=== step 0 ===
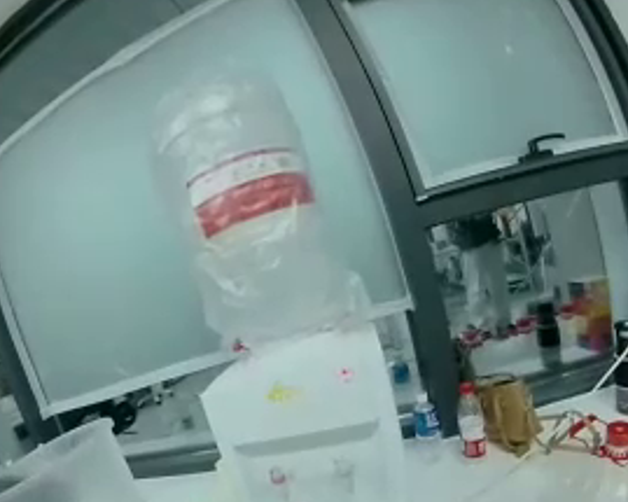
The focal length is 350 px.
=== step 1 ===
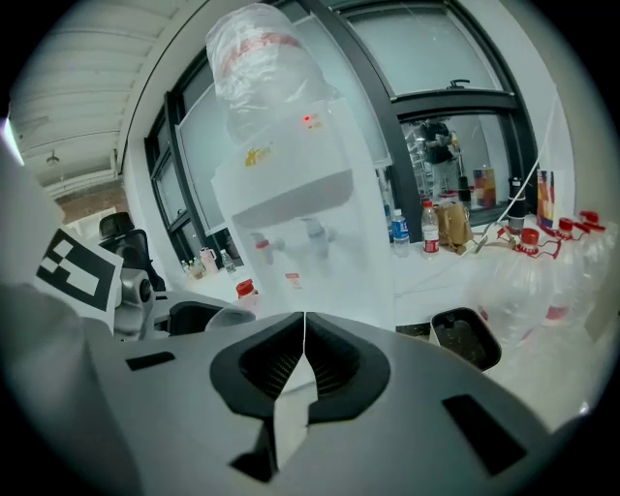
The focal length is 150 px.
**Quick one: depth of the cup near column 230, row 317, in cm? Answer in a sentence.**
Along the camera's viewing axis, the cup near column 230, row 317 is 15 centimetres out.

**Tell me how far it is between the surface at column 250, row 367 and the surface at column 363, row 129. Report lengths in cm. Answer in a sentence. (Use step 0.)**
Between the surface at column 250, row 367 and the surface at column 363, row 129, the distance is 79 centimetres.

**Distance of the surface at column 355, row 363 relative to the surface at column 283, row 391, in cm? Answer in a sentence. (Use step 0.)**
The distance from the surface at column 283, row 391 to the surface at column 355, row 363 is 11 centimetres.

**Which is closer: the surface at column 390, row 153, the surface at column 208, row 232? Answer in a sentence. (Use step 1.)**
Out of the surface at column 390, row 153 and the surface at column 208, row 232, closest to the camera is the surface at column 390, row 153.

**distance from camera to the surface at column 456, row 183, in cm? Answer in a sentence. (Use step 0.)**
The depth of the surface at column 456, row 183 is 106 centimetres.

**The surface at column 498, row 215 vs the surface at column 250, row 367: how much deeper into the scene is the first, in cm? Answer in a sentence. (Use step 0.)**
Relative to the surface at column 250, row 367, the surface at column 498, row 215 is further back by 79 centimetres.

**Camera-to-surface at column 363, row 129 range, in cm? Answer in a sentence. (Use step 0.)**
The estimated depth of the surface at column 363, row 129 from the camera is 107 centimetres.

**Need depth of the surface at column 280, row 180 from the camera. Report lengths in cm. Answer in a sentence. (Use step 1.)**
Measured from the camera, the surface at column 280, row 180 is 20 centimetres away.

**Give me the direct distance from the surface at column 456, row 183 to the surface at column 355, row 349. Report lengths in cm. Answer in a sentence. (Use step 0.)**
The surface at column 355, row 349 lies at a distance from the surface at column 456, row 183 of about 72 centimetres.

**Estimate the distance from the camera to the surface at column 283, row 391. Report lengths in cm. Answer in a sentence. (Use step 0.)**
The surface at column 283, row 391 has a depth from the camera of 49 centimetres.

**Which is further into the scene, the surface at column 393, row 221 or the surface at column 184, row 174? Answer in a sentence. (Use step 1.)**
Of the surface at column 393, row 221 and the surface at column 184, row 174, the one sitting further away is the surface at column 184, row 174.

